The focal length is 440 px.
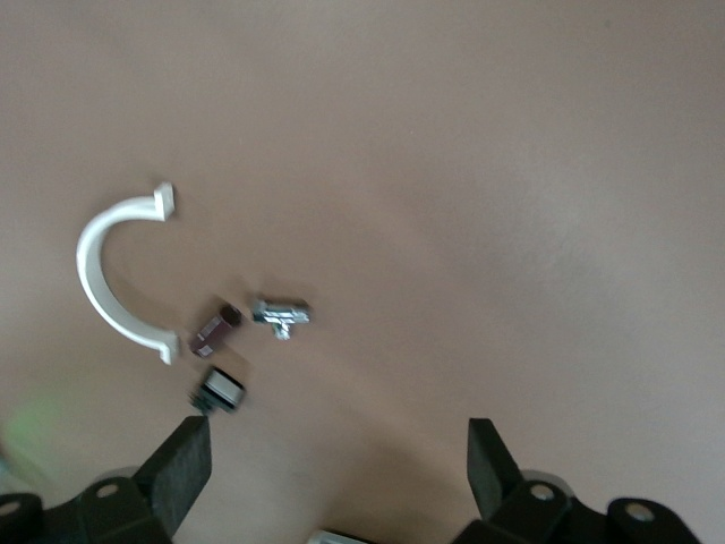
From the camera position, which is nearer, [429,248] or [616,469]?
[429,248]

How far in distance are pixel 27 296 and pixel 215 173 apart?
27.2cm

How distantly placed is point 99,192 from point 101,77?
10.7cm

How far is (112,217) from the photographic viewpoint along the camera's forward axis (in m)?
0.417

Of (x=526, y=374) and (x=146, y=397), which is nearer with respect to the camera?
(x=526, y=374)

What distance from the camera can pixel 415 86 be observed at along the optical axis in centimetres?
37.2

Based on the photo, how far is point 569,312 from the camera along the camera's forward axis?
0.464 meters

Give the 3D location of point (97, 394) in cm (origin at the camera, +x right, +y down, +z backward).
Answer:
(-33.6, 14.8, -54.5)

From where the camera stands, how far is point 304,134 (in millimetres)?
394

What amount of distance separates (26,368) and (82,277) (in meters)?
0.189

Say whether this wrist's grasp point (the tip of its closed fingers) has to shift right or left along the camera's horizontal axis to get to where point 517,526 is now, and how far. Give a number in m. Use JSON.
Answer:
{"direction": "right", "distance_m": 0.042}

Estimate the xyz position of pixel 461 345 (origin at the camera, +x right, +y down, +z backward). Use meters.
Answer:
(0.106, 0.076, -0.488)

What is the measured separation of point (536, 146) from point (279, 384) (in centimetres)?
37.9

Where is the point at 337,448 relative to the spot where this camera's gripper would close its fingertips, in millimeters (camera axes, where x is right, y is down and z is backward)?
(-28, 160, -405)

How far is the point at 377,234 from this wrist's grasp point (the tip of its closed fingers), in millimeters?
290

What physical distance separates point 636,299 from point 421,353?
0.231 m

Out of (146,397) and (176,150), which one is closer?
(176,150)

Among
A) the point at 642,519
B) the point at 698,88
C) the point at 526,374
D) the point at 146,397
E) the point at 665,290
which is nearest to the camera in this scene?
the point at 642,519

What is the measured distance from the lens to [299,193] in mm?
418

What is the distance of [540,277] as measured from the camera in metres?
0.448

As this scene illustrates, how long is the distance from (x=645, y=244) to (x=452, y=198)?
19.7 centimetres

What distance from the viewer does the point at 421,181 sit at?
40.8 cm

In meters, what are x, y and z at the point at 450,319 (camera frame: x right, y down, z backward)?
(0.091, 0.045, -0.474)

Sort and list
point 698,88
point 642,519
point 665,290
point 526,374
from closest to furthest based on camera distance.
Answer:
point 642,519 → point 698,88 → point 665,290 → point 526,374

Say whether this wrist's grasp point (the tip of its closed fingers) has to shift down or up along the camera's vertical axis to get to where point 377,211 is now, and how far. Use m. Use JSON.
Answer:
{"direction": "up", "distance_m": 0.125}

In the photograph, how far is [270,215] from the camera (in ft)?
1.410

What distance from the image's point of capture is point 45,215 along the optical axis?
0.440 meters
